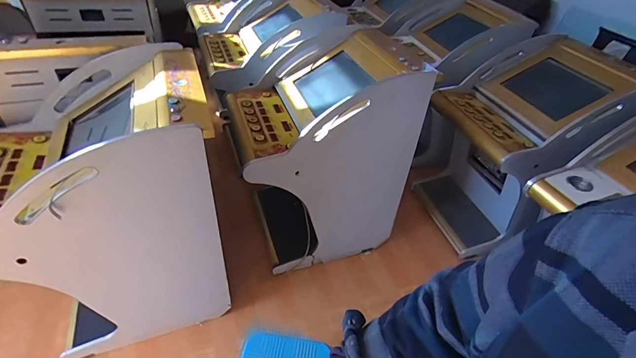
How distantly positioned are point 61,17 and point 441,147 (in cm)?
232.8

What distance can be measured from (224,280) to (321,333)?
519 mm

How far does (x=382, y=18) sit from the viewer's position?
260.7 cm

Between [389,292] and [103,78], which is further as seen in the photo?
[389,292]

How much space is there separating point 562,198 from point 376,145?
2.433 feet

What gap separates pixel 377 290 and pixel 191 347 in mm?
904

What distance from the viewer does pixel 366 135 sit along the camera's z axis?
146.2 cm

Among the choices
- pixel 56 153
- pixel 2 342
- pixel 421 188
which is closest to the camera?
pixel 56 153

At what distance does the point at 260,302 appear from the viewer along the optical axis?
1.62 m

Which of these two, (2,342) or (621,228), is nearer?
(621,228)

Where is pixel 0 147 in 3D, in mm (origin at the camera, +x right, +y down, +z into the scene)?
(-1117, -112, 1183)

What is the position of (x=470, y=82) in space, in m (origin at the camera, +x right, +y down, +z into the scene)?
(0.859, -0.545, 1.894)

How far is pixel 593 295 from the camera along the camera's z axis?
184 mm

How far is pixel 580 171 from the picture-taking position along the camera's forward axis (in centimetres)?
132.1

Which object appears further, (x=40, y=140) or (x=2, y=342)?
(x=2, y=342)

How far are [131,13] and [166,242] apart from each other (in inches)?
52.49

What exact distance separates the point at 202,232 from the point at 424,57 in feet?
6.09

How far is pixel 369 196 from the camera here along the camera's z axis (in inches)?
69.67

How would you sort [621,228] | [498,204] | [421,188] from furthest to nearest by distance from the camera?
1. [421,188]
2. [498,204]
3. [621,228]

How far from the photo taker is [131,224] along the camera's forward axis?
3.539 feet

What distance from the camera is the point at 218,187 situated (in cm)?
236.5

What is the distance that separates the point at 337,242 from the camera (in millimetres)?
1824

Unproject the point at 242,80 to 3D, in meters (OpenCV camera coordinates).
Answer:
(-0.412, -0.542, 1.846)
